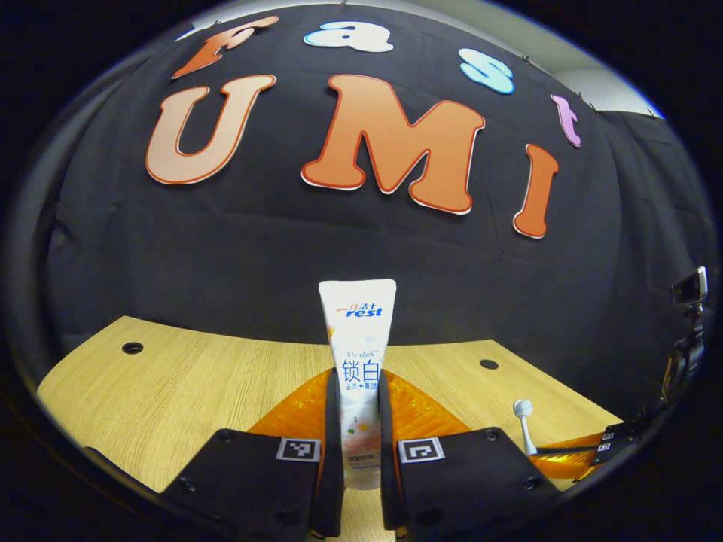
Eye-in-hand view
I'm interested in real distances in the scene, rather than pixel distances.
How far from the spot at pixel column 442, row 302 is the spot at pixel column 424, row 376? ~0.215 m
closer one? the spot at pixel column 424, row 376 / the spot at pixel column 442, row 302 the spot at pixel column 424, row 376
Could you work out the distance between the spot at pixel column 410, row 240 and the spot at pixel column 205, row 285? ~0.475 m
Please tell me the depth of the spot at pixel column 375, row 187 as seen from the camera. ~0.464 m
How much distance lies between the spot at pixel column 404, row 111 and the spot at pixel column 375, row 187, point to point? ~0.222 m
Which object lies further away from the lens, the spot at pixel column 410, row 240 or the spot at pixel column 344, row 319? the spot at pixel column 410, row 240
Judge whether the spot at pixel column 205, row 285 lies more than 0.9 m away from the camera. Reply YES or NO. NO
